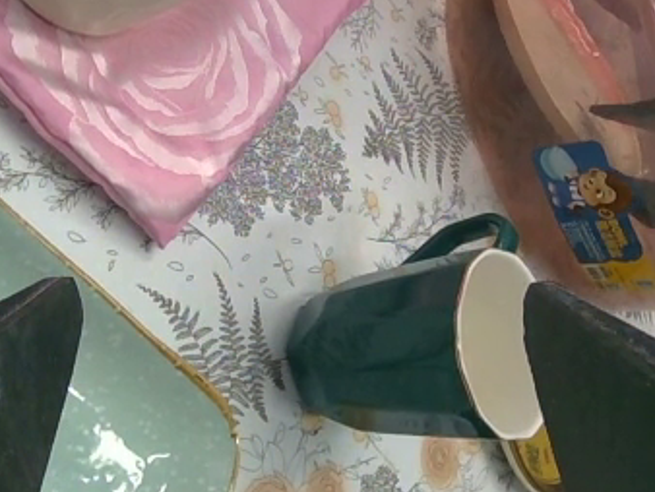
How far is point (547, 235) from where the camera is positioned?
56.3cm

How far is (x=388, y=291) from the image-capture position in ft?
1.136

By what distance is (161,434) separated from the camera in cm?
29.8

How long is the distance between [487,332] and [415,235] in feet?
0.544

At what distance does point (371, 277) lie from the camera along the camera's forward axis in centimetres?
37.0

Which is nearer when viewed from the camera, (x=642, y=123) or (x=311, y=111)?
(x=311, y=111)

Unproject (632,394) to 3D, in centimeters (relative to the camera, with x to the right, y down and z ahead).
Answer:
(4.0, 2.0, 10.2)

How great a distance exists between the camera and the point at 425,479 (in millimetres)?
462

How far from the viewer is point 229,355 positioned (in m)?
0.364

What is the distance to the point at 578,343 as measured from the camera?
0.122 metres

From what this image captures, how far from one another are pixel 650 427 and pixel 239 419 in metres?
0.284

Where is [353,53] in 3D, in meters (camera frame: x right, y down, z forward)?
(0.016, -0.121, 0.471)

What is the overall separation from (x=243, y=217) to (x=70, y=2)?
0.135 m

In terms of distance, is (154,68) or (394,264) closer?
(154,68)

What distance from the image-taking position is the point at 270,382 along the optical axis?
1.250 ft

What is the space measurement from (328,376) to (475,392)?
3.13 inches

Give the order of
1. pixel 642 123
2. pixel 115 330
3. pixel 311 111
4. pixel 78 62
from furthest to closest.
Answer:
pixel 642 123
pixel 311 111
pixel 78 62
pixel 115 330

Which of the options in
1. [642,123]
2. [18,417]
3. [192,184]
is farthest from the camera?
[642,123]

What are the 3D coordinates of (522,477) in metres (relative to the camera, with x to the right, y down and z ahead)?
(0.128, 0.152, 0.513)

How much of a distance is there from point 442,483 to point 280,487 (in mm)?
139

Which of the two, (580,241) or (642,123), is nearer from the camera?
(642,123)

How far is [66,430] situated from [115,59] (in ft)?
0.521

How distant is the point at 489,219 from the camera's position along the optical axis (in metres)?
0.389
